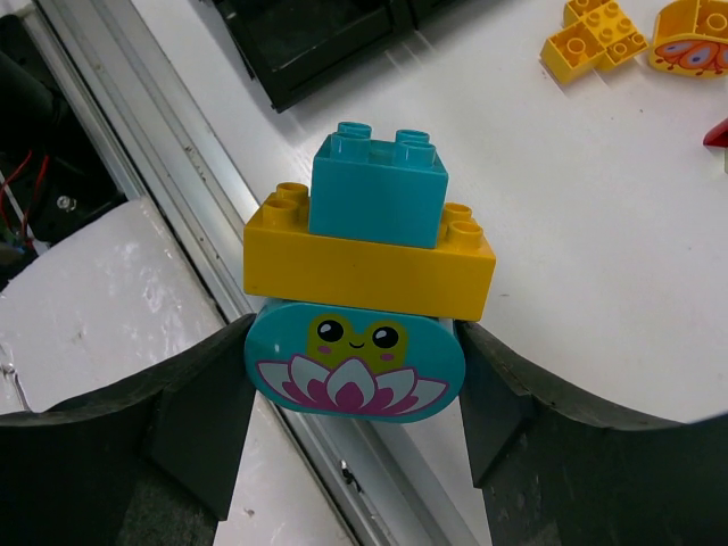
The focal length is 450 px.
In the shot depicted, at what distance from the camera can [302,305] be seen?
0.380 ft

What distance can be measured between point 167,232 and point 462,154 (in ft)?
0.750

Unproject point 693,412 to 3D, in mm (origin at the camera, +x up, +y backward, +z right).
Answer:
(-94, -291, 211)

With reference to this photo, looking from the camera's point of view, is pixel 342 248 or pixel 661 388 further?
pixel 661 388

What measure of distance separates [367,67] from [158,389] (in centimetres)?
33.0

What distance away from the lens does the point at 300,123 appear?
1.140 ft

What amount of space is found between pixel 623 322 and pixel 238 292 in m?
0.275

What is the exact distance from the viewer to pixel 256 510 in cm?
28.4

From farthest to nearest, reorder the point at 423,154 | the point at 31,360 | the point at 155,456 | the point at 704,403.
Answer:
the point at 31,360, the point at 704,403, the point at 423,154, the point at 155,456

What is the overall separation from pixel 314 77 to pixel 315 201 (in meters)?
0.246

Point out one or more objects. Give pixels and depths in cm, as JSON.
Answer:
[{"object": "long yellow brick", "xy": [370, 271], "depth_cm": 11.3}, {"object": "square cyan brick", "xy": [379, 188], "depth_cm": 10.6}, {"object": "rounded cyan brick", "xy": [356, 375], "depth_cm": 12.6}]

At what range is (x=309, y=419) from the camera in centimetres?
31.1

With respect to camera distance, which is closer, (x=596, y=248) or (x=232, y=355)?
(x=232, y=355)

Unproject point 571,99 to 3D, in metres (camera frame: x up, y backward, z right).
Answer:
(0.131, -0.341, 0.152)

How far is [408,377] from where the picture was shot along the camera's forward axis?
12.6cm

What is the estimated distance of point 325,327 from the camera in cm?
11.9

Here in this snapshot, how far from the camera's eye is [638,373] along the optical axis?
298 mm

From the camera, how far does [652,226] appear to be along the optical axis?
318 millimetres
